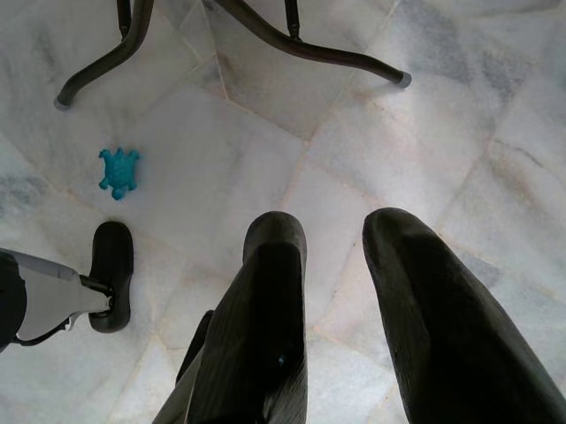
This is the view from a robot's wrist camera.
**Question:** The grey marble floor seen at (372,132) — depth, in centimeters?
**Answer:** Somewhere near 64.7 cm.

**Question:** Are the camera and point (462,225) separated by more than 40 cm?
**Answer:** yes

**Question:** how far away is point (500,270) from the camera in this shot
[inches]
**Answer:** 25.3 in.

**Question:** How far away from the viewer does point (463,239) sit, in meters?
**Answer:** Depth: 0.643 m.

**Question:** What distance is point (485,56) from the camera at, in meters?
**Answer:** 0.647 m.

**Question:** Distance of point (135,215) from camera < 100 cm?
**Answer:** yes

